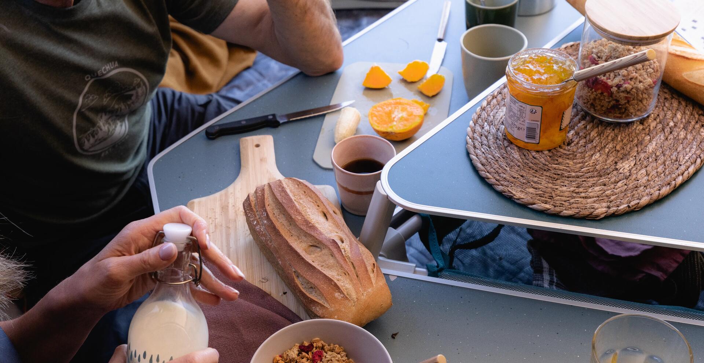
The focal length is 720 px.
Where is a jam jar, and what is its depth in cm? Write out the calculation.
Location: (539, 98)
Edge pixels: (534, 149), (544, 48)
Size in pixels = sqrt((544 - 534)^2 + (149 - 48)^2) = 101 px
Real size: about 10.5 cm
Depth = focal length * real size / size in pixels = 720 * 10.5 / 101 = 74.9 cm
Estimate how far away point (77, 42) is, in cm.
91.3
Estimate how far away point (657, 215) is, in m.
0.712
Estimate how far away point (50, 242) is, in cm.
98.1
